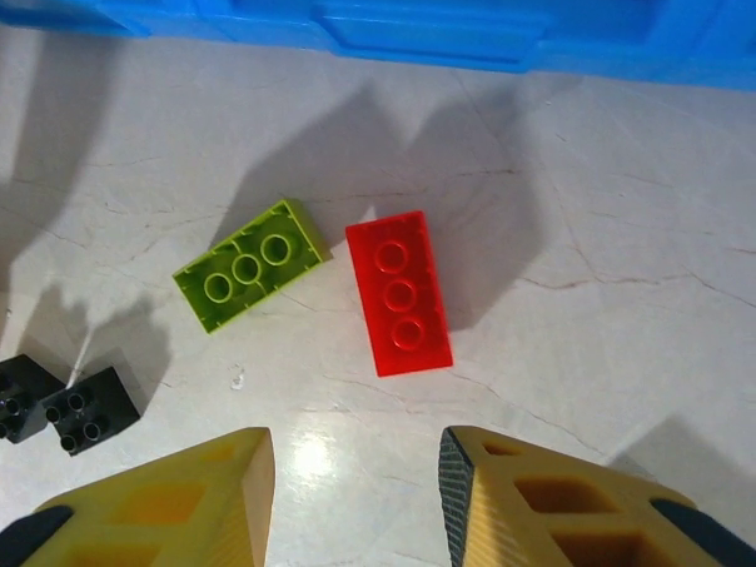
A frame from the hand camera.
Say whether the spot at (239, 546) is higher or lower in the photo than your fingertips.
lower
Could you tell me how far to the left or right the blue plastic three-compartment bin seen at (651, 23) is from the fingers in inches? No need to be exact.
3 right
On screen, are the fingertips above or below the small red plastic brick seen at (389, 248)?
below
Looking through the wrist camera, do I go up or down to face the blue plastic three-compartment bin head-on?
up
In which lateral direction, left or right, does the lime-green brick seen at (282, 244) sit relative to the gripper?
left
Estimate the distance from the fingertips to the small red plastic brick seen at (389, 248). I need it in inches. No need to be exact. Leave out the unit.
5
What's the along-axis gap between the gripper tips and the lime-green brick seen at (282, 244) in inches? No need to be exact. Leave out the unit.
5
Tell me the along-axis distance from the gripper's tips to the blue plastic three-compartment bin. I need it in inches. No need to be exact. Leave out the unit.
3
